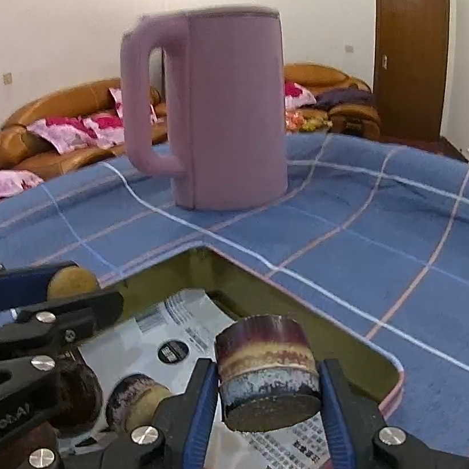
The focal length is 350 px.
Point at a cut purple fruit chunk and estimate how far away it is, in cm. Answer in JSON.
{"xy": [268, 379], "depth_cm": 10.2}
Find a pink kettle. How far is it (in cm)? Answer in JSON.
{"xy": [221, 108], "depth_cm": 30.8}
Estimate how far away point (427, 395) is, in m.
0.172
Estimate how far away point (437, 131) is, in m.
3.683
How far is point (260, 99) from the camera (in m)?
0.315
